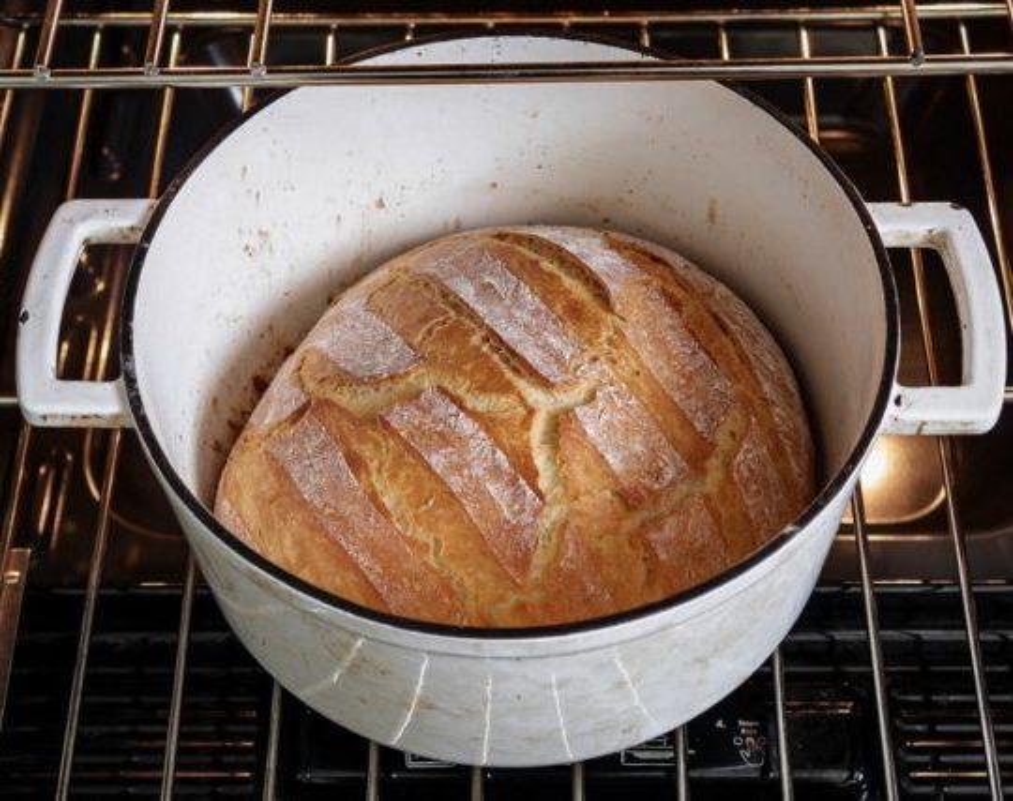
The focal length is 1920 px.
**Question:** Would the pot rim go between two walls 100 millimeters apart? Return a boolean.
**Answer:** false

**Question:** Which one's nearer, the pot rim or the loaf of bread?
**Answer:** pot rim

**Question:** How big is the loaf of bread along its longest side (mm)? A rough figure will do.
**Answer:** 203

